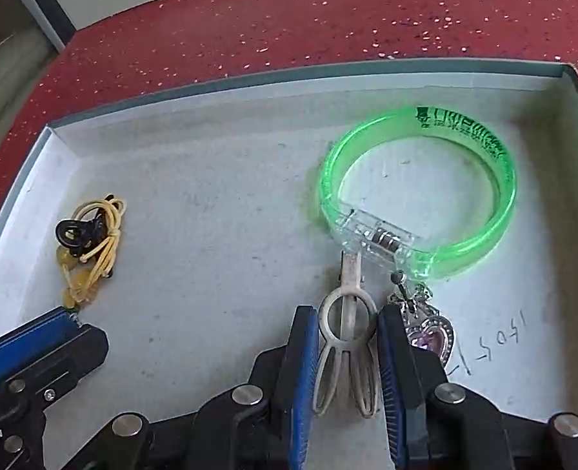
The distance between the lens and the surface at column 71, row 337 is 15 cm.
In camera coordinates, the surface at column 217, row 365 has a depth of 14 cm.
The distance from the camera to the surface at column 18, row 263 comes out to 20 cm.
